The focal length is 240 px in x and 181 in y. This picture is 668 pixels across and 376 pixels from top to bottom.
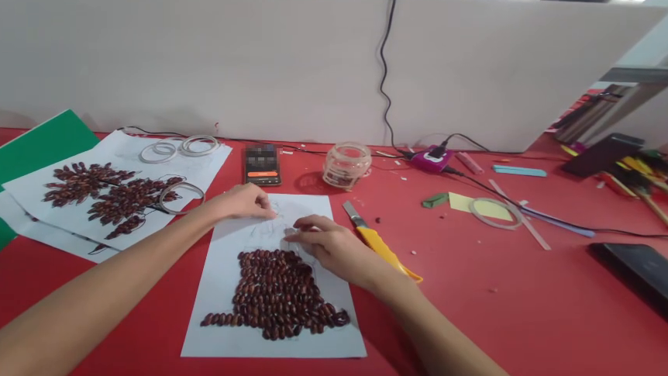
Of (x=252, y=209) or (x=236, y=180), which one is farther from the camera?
(x=236, y=180)

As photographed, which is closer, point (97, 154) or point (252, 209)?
point (252, 209)

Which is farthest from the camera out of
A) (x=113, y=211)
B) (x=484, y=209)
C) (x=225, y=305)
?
(x=484, y=209)

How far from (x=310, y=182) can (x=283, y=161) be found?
0.100 metres

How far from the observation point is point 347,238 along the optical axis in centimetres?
36.4

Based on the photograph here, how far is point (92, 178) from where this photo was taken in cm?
40.7

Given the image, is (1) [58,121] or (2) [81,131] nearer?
(1) [58,121]

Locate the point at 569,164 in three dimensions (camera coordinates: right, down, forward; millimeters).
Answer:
(587, -90, 780)

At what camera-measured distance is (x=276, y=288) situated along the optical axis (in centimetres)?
36.8

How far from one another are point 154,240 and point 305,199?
287 mm

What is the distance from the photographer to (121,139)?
0.497 m

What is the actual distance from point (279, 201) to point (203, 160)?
9.19 inches

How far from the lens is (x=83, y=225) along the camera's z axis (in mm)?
347

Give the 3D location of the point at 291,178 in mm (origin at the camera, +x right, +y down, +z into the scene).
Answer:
(-93, -26, 529)

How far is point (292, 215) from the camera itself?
0.464m

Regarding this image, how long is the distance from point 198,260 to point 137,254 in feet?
0.465

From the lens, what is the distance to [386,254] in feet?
1.409

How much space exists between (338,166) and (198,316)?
361mm

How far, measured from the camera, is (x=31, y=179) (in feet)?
1.052

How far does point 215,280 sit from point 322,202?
0.249 m

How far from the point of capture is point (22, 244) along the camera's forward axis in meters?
0.309

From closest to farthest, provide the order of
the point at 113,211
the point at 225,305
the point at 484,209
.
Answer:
the point at 225,305
the point at 113,211
the point at 484,209

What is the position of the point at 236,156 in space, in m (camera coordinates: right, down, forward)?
(-0.231, -0.095, 0.541)
